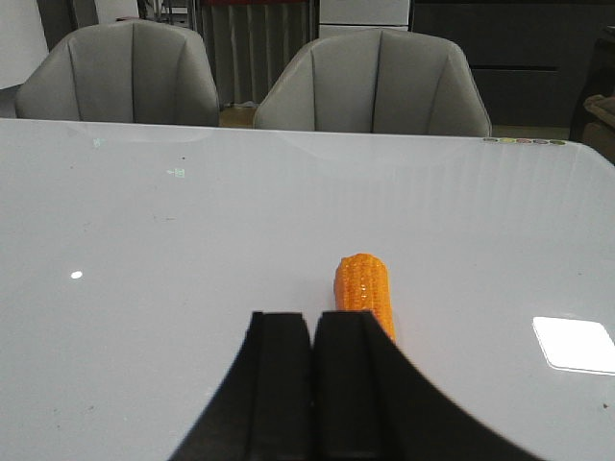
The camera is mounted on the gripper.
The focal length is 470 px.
The distance separating the corn at (366, 291) and point (194, 218) is roughly 28 centimetres.
Along the camera's viewing axis, the corn at (366, 291) is 37 centimetres out.
Of the pair point (585, 433) and point (194, 218), the one farther out is point (194, 218).
The depth of point (450, 182) is 68 centimetres.
The estimated depth of point (436, 176) from the camera is 70 centimetres.
The estimated depth of point (415, 86) from the camera is 101 centimetres.
From where the picture was taken, point (89, 228) is about 55 centimetres away.
From the viewpoint of this photo, point (160, 116) is 120 centimetres away.
